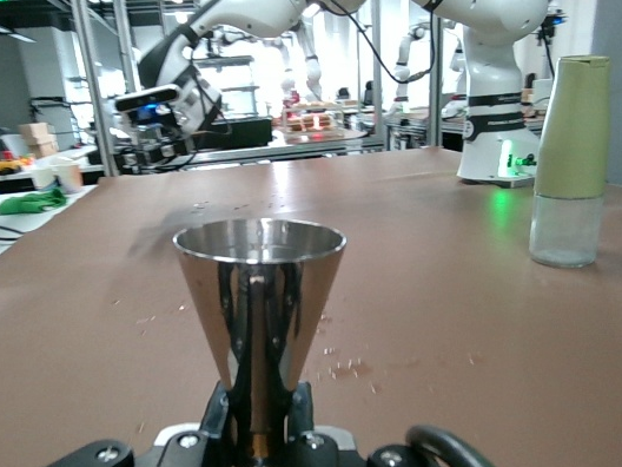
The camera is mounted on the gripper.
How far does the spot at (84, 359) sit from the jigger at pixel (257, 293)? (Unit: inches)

14.9

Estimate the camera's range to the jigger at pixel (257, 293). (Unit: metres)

0.106

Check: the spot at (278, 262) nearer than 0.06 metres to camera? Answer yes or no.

no

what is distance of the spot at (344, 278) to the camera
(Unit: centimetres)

56.2

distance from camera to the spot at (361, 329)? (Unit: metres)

0.438

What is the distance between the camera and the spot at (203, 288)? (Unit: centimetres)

11.1

